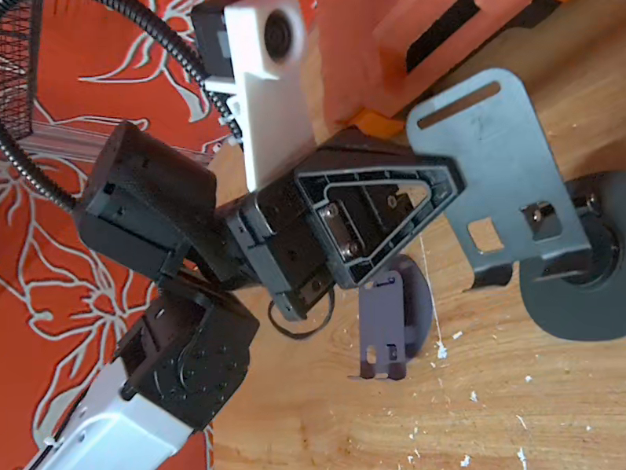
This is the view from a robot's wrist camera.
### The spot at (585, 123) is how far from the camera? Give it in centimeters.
29.9 cm from the camera.

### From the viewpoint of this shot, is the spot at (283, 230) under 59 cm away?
yes

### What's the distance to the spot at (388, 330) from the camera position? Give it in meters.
Around 0.419 m.

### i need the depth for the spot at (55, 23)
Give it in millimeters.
It's roughly 677 mm from the lens.

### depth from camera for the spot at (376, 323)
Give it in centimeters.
I'd estimate 43.4 cm.

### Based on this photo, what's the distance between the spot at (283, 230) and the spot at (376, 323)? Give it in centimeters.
roughly 18.1 cm

